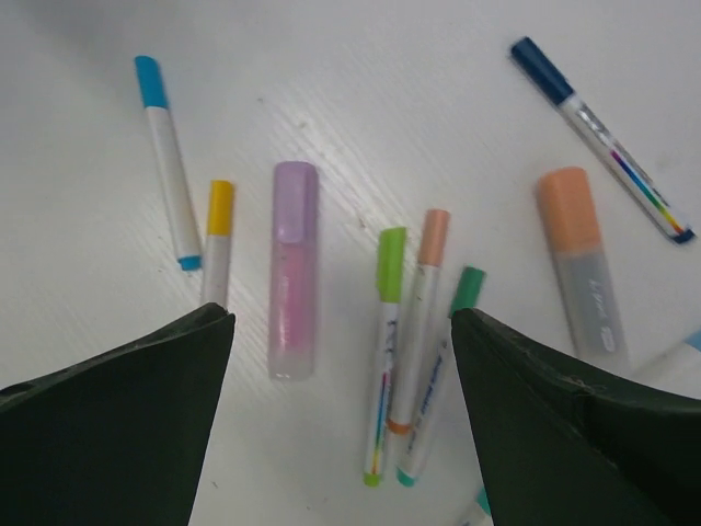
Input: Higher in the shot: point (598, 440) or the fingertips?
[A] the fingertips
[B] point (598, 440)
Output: A
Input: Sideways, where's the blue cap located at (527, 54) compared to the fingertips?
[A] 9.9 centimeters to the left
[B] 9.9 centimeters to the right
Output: B
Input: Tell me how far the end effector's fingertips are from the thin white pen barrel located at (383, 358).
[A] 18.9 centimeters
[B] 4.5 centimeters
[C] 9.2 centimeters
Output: C
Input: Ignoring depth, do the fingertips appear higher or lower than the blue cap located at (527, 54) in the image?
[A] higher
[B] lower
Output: B
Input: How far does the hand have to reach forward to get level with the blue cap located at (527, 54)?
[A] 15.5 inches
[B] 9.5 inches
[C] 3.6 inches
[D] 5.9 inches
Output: D
